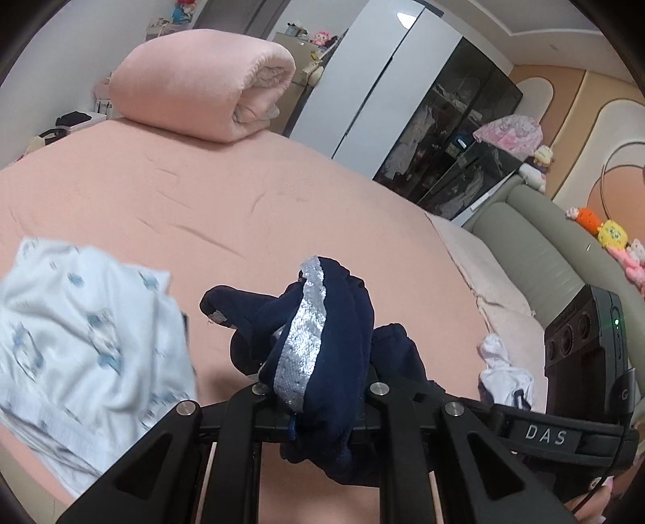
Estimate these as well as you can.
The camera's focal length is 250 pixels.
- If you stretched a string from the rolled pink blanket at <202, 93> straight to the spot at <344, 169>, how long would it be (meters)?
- 0.780 m
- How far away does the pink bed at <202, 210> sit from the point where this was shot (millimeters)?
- 426 mm
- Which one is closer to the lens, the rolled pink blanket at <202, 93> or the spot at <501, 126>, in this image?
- The rolled pink blanket at <202, 93>
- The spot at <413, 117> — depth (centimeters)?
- 162.0 cm
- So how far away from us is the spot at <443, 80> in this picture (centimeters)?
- 137.1 cm
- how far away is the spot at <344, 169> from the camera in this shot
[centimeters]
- 113.2 cm
